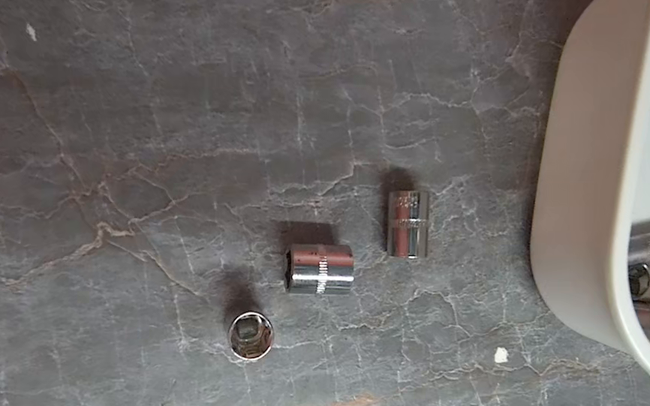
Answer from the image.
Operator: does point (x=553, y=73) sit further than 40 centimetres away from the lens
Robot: No.
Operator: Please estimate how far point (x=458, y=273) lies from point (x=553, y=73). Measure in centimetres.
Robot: 9.2
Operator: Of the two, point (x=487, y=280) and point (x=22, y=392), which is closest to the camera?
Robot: point (x=22, y=392)
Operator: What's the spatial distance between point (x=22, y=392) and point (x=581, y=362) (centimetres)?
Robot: 25.2
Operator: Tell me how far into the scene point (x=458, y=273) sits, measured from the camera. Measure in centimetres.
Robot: 23.3
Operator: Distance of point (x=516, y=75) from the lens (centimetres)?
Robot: 24.2
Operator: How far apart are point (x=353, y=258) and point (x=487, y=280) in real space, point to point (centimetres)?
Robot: 7.1
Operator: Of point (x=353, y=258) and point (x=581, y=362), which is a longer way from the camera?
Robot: point (x=581, y=362)
